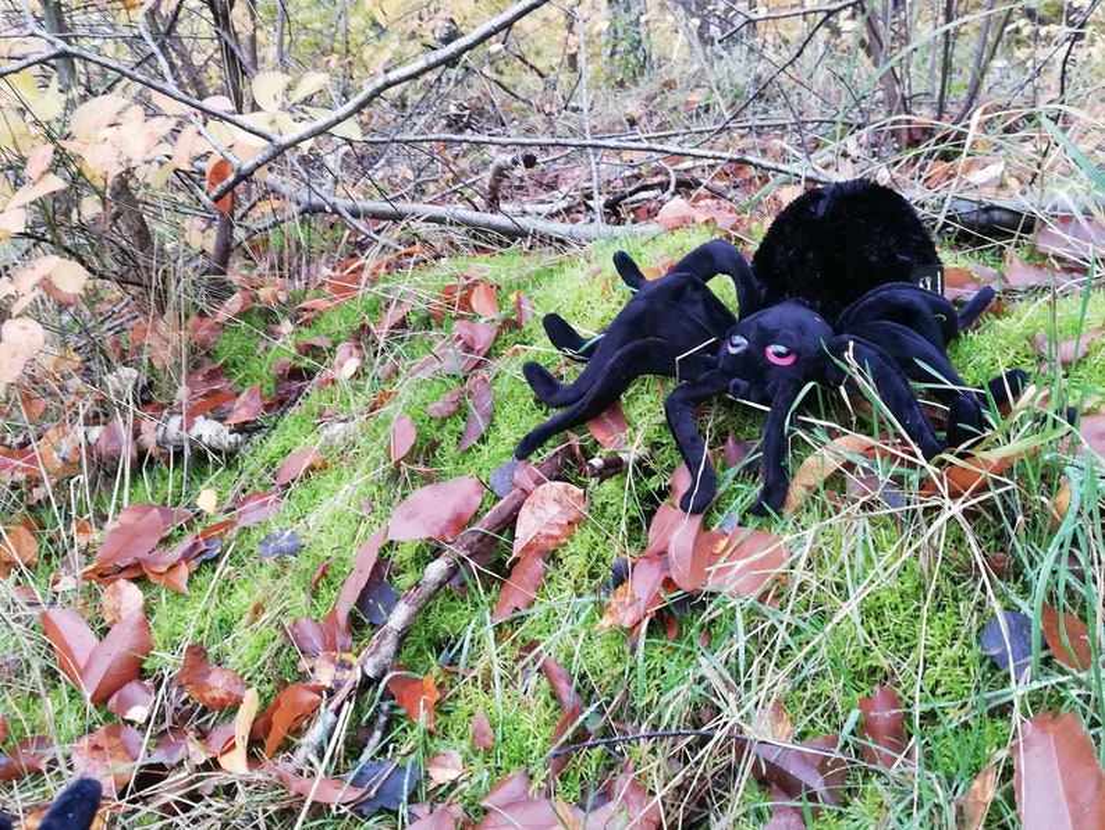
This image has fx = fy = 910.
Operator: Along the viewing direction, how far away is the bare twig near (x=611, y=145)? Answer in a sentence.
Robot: From where the picture was taken, the bare twig near (x=611, y=145) is about 85 cm away.
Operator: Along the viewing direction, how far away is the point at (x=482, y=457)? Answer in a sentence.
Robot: From where the picture was taken, the point at (x=482, y=457) is about 62 cm away.
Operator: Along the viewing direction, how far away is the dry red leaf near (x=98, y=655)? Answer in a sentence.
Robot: From where the picture was taken, the dry red leaf near (x=98, y=655) is about 57 cm away.
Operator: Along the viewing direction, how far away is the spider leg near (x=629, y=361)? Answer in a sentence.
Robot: From where the picture was taken, the spider leg near (x=629, y=361) is about 55 cm away.
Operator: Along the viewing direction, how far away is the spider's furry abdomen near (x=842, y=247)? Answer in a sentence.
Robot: From where the picture was taken, the spider's furry abdomen near (x=842, y=247) is about 56 cm away.
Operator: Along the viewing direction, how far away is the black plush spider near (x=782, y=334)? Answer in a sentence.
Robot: From where the picture was taken, the black plush spider near (x=782, y=334) is about 52 cm away.
